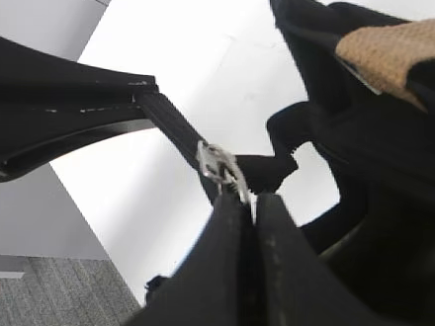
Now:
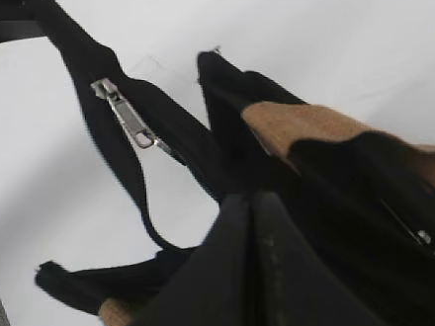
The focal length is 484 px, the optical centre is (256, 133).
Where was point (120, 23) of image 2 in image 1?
[174, 9]
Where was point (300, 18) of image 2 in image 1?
out of view
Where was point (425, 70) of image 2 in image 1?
out of view
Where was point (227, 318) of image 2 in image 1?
on the gripper
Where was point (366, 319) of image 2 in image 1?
on the gripper
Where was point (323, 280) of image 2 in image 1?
on the gripper
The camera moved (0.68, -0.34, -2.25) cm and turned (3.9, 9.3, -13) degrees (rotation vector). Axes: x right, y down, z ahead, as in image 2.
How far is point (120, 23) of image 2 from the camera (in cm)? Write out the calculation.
Match in image 1: (174, 9)
Lens distortion: small
Corrected for the turn = (174, 9) rotated by (-3.9, -9.3, 13) degrees = (120, 15)
Disparity in y = 15 − 23 = -8 px, too small to triangulate
Depth by eye ≈ 51.9 cm
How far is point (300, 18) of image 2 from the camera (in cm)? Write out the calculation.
Match in image 1: out of view, so can't triangulate
Depth by eye ≈ 40.6 cm
